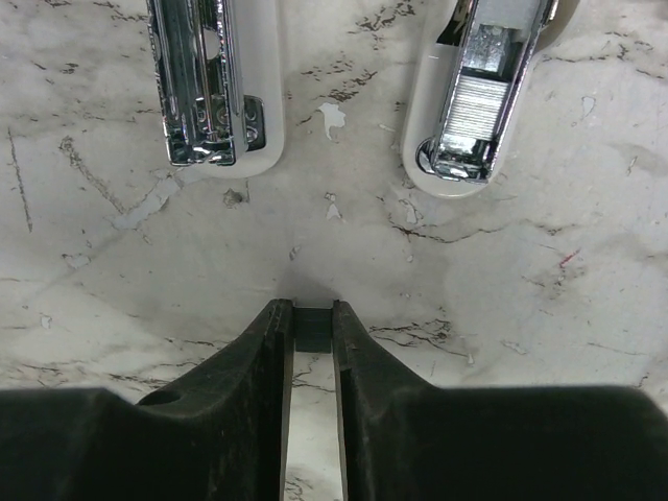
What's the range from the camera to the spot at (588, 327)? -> Around 15.2 centimeters.
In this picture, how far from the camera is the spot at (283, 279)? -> Around 14.7 centimeters.
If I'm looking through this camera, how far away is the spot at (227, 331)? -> Around 15.7 centimeters.
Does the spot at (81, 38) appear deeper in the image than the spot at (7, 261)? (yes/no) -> No.
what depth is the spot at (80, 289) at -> Around 15.1 centimeters.
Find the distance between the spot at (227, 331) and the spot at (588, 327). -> Around 12.2 centimeters.
